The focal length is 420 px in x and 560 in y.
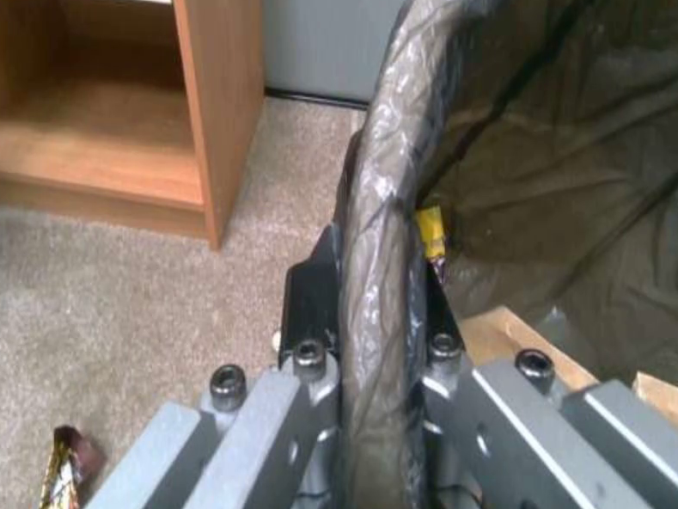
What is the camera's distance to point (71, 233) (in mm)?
619

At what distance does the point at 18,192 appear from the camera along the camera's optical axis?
624 mm

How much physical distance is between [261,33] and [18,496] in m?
0.601

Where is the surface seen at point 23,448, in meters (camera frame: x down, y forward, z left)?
(0.164, 0.461, 0.354)

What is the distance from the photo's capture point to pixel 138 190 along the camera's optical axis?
590 mm

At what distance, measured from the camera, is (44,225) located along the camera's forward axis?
0.618 meters

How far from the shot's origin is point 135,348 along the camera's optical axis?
54.4 centimetres

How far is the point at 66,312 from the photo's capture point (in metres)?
0.553

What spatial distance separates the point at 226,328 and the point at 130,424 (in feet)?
0.473

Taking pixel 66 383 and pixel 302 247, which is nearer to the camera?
pixel 66 383

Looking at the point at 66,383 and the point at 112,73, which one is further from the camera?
the point at 112,73

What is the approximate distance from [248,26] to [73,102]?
1.031 feet

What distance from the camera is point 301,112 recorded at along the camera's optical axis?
81.4cm

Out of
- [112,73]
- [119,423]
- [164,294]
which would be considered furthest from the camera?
[112,73]

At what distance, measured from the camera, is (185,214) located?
24.61 inches

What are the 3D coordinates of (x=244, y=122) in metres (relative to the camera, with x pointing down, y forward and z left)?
(-0.161, 0.682, 0.154)

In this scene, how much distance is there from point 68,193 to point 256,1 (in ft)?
1.201

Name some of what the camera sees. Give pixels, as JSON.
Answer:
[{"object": "dark bag liner", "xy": [558, 97]}]
